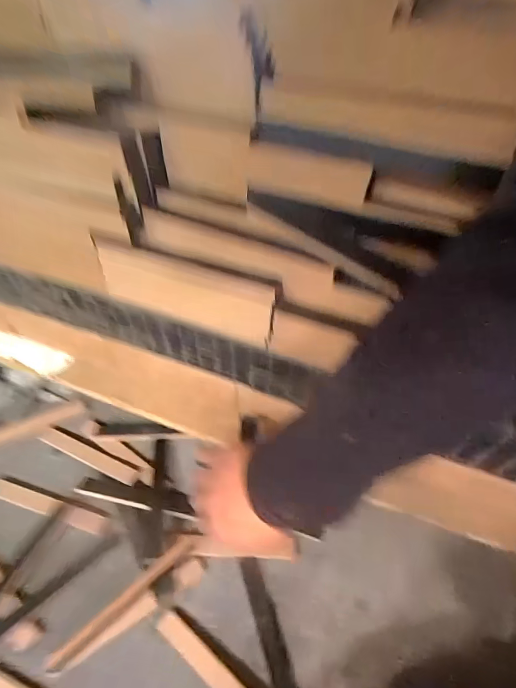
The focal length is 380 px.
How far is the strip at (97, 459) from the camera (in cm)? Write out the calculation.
Edge pixels: (47, 431), (140, 480)
Actual size ≈ 15.1 cm
Size in pixels = √((140 - 47)² + (480 - 431)²) = 105 px
Depth = focal length · actual size / size in pixels = 380 · 15.1 / 105 = 54.6 cm
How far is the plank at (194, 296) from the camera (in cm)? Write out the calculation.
Edge pixels: (100, 265), (273, 319)
Actual size ≈ 16.5 cm
Size in pixels = √((273 - 100)² + (319 - 265)²) = 181 px
Depth = focal length · actual size / size in pixels = 380 · 16.5 / 181 = 34.6 cm
